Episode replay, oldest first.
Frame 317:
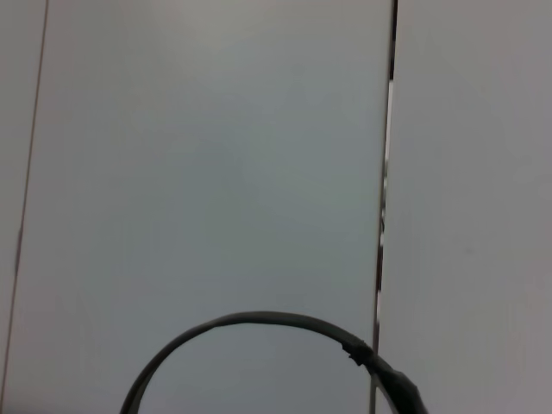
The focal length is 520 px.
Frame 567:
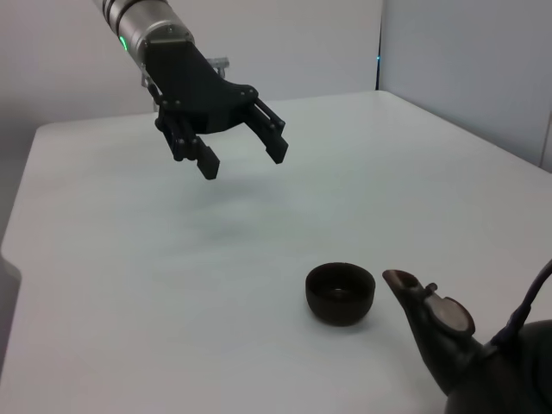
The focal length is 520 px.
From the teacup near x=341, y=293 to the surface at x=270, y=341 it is 3 inches.
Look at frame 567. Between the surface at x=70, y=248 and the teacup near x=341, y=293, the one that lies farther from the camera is the surface at x=70, y=248.
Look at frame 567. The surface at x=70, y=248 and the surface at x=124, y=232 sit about 2 inches from each other.
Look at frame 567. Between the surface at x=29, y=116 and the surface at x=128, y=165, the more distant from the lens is the surface at x=29, y=116.
